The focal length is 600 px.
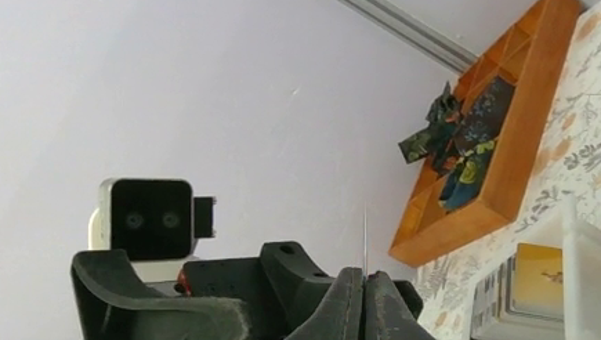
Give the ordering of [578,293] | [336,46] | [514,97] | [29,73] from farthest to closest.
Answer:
[336,46], [29,73], [514,97], [578,293]

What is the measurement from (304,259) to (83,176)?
1.953 ft

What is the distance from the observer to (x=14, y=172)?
798mm

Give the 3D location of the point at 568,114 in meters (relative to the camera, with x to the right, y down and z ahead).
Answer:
(0.295, -0.062, 0.634)

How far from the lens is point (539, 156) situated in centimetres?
64.9

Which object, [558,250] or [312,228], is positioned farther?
[312,228]

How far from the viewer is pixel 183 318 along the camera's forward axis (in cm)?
19.6

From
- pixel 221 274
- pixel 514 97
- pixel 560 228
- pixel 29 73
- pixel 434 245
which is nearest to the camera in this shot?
pixel 221 274

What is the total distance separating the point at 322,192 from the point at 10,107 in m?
0.423

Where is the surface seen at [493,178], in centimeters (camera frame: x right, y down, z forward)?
(21.0, 1.0, 63.1)

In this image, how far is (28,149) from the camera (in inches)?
31.82

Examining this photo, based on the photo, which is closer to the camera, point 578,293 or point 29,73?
point 578,293

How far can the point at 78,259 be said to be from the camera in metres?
0.255

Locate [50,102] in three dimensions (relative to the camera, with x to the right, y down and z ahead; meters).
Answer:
(-0.324, -0.086, 0.830)

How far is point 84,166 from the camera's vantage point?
0.819 meters

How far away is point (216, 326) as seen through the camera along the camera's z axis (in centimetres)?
17.7

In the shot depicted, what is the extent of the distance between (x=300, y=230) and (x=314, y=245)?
1.15 inches

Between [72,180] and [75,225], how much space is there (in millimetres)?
60

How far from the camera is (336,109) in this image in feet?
3.020

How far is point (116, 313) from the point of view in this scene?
0.233 metres

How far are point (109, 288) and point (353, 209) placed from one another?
0.667 m

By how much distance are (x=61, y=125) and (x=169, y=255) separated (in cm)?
57.9

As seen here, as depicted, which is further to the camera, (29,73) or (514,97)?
(29,73)
